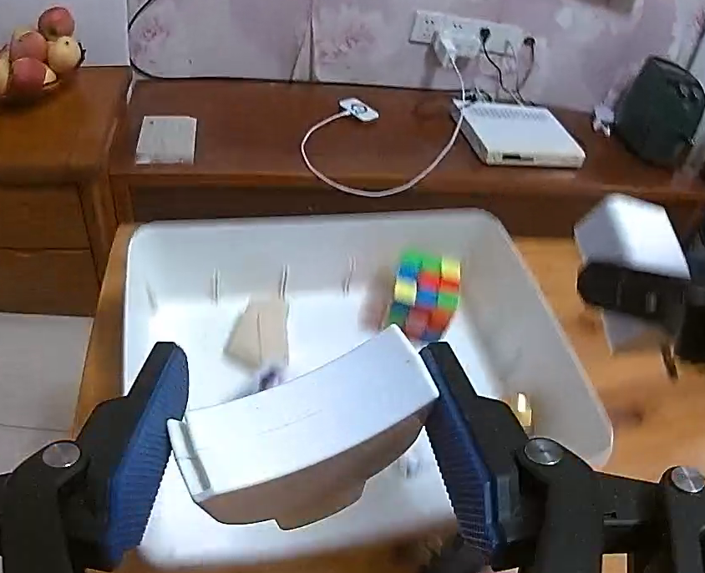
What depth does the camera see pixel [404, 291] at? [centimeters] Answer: 41.3 cm
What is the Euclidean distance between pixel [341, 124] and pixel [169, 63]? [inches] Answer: 18.8 in
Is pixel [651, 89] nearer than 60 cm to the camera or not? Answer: no
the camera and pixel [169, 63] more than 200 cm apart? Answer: no
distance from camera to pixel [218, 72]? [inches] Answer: 47.7 in
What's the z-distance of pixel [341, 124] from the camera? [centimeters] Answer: 118.0 cm
